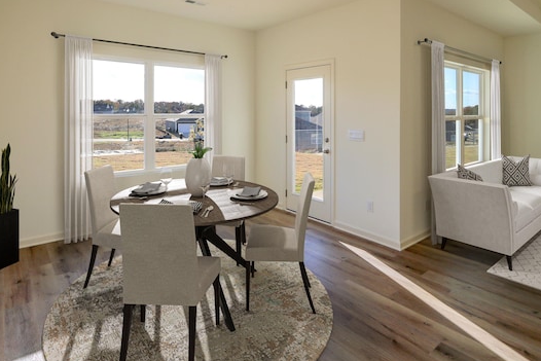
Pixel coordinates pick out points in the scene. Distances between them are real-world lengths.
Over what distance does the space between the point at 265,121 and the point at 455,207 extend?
2796 mm

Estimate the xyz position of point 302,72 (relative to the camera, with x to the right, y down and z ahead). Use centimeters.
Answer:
(42, -144, 462)

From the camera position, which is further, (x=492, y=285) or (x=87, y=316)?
(x=492, y=285)

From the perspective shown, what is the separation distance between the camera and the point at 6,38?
3258 mm

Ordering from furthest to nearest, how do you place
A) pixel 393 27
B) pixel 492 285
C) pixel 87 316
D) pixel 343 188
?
pixel 343 188, pixel 393 27, pixel 492 285, pixel 87 316

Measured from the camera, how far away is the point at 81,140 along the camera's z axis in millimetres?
3719

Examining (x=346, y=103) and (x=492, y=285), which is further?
(x=346, y=103)

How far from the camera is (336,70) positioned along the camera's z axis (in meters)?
4.20

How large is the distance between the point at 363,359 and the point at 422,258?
1.80 meters

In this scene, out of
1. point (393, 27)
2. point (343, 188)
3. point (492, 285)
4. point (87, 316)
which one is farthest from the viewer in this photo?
point (343, 188)

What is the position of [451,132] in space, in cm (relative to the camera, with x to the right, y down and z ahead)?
(239, -65, 477)

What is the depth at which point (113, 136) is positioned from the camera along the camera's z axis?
408 cm

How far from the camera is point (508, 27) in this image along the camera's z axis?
5200mm

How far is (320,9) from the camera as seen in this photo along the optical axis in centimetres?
424

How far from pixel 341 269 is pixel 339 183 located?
1.35m

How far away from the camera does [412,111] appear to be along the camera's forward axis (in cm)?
384

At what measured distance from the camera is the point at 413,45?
3.75 m

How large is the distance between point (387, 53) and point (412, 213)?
68.6 inches

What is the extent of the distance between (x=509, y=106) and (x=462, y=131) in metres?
1.81

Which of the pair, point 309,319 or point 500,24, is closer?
point 309,319

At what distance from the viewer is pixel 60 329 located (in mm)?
2202

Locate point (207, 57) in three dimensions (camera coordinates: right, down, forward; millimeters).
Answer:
(-870, -1690, 4668)

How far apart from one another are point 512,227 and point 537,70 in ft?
12.4
